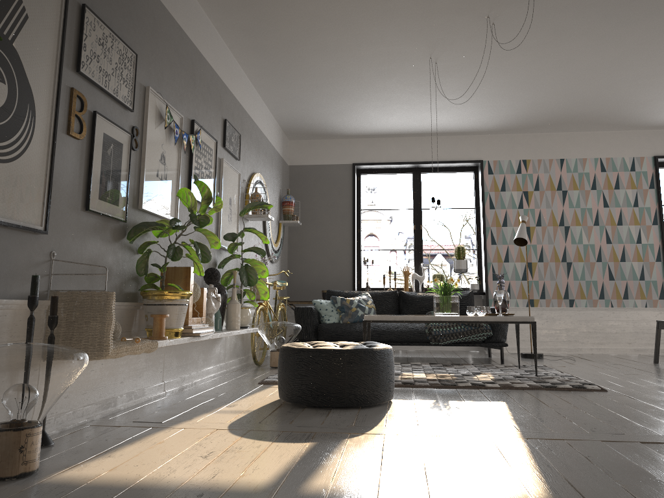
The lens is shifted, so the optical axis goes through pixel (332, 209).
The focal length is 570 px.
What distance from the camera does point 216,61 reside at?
200 inches

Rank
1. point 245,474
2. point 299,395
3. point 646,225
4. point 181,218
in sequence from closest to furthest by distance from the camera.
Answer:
point 245,474, point 299,395, point 181,218, point 646,225

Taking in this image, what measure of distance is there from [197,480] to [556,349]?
6.62 m

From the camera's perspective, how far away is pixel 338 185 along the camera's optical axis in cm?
824

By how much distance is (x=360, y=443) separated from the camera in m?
2.44

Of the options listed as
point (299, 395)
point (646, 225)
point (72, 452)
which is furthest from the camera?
point (646, 225)

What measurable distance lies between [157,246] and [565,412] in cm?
268

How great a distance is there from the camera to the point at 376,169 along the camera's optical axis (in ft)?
27.6

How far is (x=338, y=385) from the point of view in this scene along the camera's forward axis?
10.7 feet

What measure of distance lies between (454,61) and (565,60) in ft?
3.59

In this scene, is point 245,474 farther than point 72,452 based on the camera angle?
No

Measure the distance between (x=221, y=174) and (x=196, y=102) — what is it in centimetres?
79

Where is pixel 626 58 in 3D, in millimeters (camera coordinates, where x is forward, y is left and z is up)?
(5620, -2881, 1487)

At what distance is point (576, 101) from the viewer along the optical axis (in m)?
6.80

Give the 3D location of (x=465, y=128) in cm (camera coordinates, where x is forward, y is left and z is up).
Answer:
(782, -182, 111)

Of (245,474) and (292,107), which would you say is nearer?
(245,474)

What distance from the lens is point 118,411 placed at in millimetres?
3172

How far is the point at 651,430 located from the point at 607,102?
16.5ft

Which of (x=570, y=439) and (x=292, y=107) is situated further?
(x=292, y=107)

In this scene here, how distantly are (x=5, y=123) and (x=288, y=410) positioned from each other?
6.72ft

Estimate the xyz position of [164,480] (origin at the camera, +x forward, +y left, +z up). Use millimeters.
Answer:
(1900, 555, -898)

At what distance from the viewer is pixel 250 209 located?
5.17m

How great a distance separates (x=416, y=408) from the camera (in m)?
3.32
